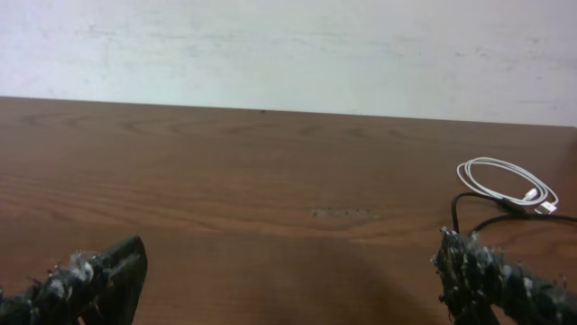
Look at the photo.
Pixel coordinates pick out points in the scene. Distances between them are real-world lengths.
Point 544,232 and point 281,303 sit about 0.320 m from each other.
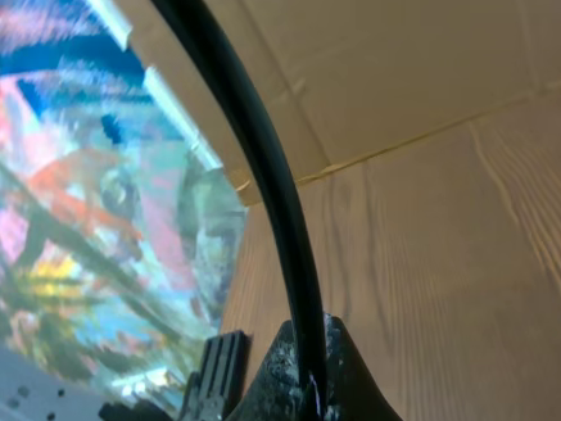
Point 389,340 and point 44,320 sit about 1.145 m from each other.
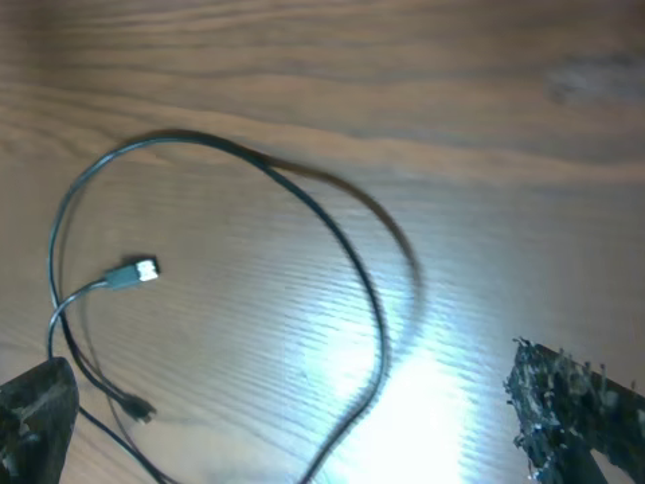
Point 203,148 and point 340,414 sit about 0.177 m from each other.
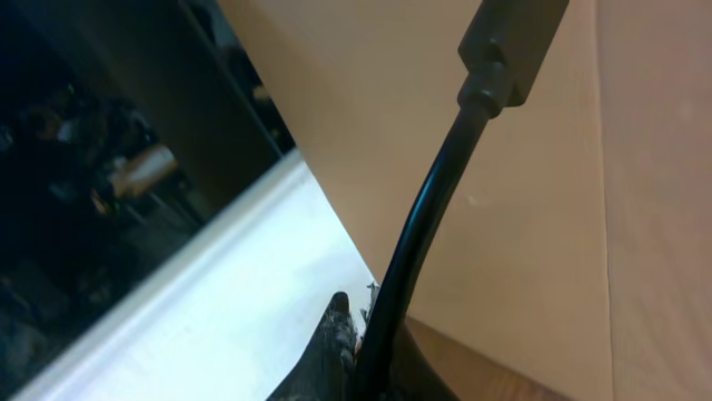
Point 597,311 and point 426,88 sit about 0.283 m from each other.
